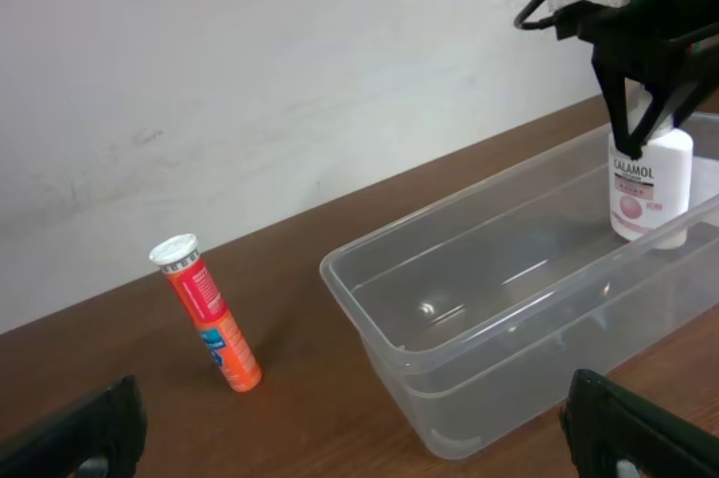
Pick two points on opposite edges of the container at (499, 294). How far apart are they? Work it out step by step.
True span ≈ 15.5 cm
Edges: (531, 159), (639, 351)
Span in the image = sqrt((639 - 531)^2 + (351 - 159)^2) = 220 px
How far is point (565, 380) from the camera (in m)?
0.260
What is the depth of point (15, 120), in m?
0.483
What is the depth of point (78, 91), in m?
0.490
